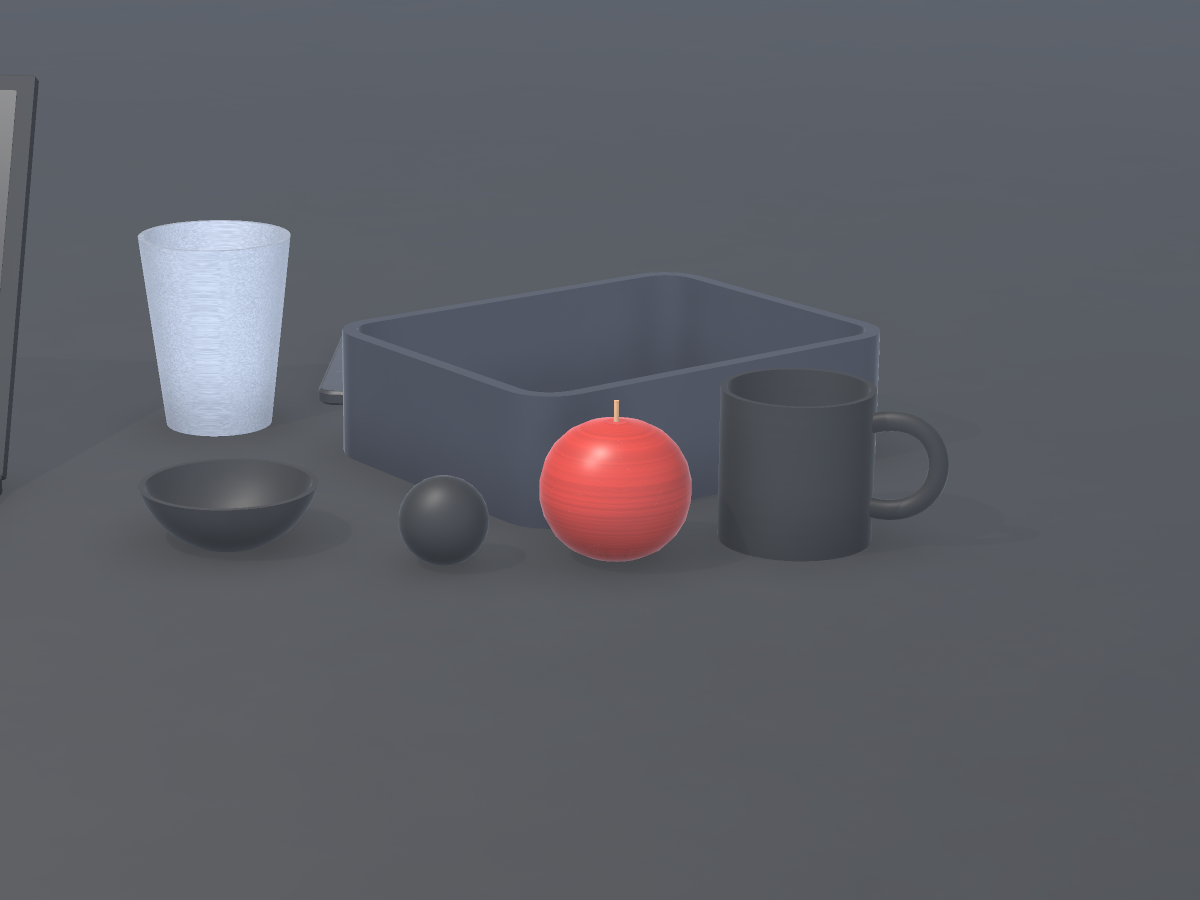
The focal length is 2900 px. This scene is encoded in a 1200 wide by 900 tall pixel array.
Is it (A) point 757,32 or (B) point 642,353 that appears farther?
(A) point 757,32

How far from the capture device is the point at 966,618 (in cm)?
130.6

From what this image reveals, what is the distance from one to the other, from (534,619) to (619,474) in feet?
0.285

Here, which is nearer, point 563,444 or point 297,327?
point 563,444

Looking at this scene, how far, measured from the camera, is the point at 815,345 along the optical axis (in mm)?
1511

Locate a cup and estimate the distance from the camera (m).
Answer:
[216,321], 1.553 m

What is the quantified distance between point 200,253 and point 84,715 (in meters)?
0.415

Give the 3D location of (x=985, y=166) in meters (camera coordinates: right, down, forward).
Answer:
(0.315, -0.232, 2.370)

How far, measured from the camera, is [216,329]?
1555 millimetres

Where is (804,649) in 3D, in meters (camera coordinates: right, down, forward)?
(0.089, 0.087, 1.265)

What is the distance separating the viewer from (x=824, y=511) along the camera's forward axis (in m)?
1.377

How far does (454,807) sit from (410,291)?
85.9 centimetres

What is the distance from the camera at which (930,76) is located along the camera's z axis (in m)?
2.825

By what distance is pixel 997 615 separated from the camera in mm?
1310

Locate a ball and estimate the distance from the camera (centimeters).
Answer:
[443, 520], 134.5 centimeters

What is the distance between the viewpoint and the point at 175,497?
4.653 feet

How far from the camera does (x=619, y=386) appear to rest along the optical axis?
4.683 ft

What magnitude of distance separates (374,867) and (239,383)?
1.877 ft

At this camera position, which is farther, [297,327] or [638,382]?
[297,327]
